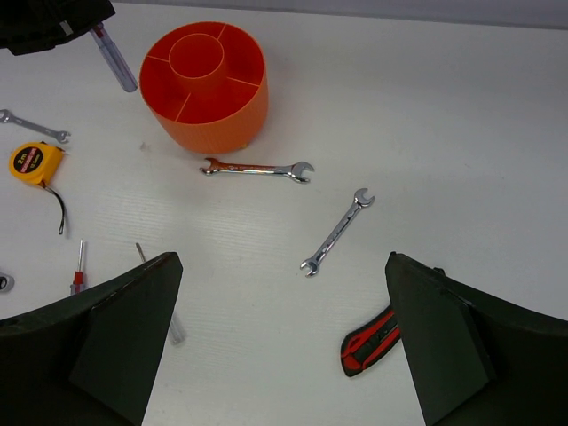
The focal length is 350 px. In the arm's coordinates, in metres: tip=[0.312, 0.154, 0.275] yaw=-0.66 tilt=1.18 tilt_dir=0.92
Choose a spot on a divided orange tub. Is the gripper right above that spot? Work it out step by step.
Divided orange tub: pixel (204, 84)
Spot straight below the gripper: (291, 304)
Error right in the image: about -0.091 m
Error up in the image: about 0.227 m
Image right, in the arm's axes = (cos(yaw), sin(yaw)) = (cos(-0.66), sin(-0.66)) = (0.790, -0.613)
Image up, in the arm's axes = (-sin(yaw), cos(yaw)) = (0.613, 0.790)
Move = error right * image right + error up * image up = -0.091 * (0.790, -0.613) + 0.227 * (0.613, 0.790) = (0.067, 0.235) m
New position = tip + move = (0.312, 0.154) + (0.067, 0.235) = (0.379, 0.389) m
Length of the move = sqrt(0.067^2 + 0.235^2) = 0.244 m
Lined up (within 0.02 m)? 0.244 >= 0.02, so no
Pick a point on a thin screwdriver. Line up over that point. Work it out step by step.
Thin screwdriver: pixel (180, 337)
Spot straight below the gripper: (291, 304)
Error right in the image: about -0.129 m
Error up in the image: about -0.036 m
Image right, in the arm's axes = (cos(yaw), sin(yaw)) = (cos(-0.66), sin(-0.66)) = (0.790, -0.613)
Image up, in the arm's axes = (-sin(yaw), cos(yaw)) = (0.613, 0.790)
Move = error right * image right + error up * image up = -0.129 * (0.790, -0.613) + (-0.036) * (0.613, 0.790) = (-0.124, 0.051) m
New position = tip + move = (0.312, 0.154) + (-0.124, 0.051) = (0.188, 0.205) m
Length of the move = sqrt((-0.124)^2 + 0.051^2) = 0.134 m
Lined up before the move (within 0.02 m)? 0.134 >= 0.02, so no
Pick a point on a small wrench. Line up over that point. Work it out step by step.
Small wrench: pixel (359, 201)
Spot straight below the gripper: (291, 304)
Error right in the image: about 0.088 m
Error up in the image: about 0.125 m
Image right, in the arm's axes = (cos(yaw), sin(yaw)) = (cos(-0.66), sin(-0.66)) = (0.790, -0.613)
Image up, in the arm's axes = (-sin(yaw), cos(yaw)) = (0.613, 0.790)
Move = error right * image right + error up * image up = 0.088 * (0.790, -0.613) + 0.125 * (0.613, 0.790) = (0.146, 0.045) m
New position = tip + move = (0.312, 0.154) + (0.146, 0.045) = (0.458, 0.199) m
Length of the move = sqrt(0.146^2 + 0.045^2) = 0.153 m
Lined up before the move (within 0.02 m)? 0.153 >= 0.02, so no
